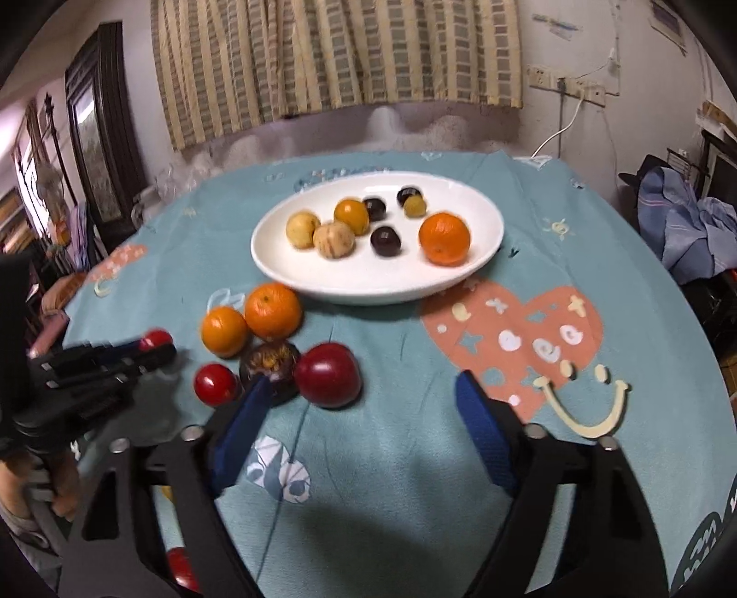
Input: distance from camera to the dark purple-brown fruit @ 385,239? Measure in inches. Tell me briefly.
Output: That's 10.0 inches.
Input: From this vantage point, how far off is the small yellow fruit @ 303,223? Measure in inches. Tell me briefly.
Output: The small yellow fruit @ 303,223 sits about 10.8 inches away.
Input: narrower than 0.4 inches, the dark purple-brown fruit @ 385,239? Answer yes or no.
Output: No.
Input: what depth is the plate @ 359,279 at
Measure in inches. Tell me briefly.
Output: Around 9.8 inches.
